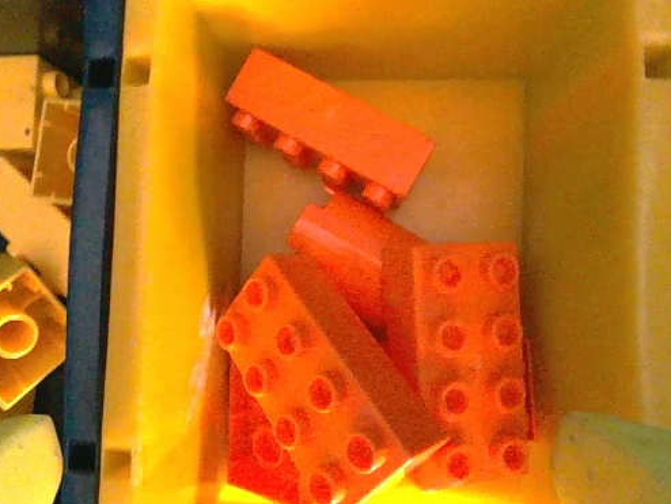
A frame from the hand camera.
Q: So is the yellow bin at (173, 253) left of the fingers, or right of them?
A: left
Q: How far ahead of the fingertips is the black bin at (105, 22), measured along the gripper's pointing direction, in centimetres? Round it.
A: 7 centimetres
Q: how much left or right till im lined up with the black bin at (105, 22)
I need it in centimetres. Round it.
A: 5 centimetres to the left
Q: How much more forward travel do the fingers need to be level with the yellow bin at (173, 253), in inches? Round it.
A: 2 inches
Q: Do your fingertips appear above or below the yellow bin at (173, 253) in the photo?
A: below
